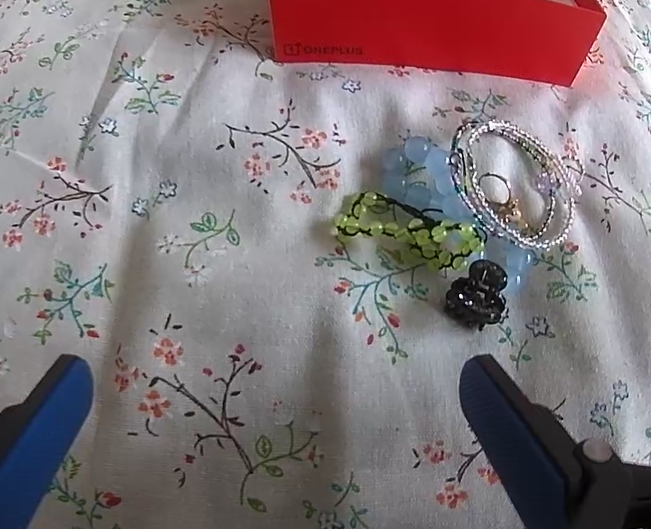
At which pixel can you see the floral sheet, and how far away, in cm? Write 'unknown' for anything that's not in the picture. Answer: 78,215, 17 cm
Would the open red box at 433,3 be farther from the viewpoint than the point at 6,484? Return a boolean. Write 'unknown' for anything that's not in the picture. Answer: true
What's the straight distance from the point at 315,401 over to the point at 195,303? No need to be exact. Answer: 6 cm
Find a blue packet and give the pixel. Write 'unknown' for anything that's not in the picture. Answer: unknown
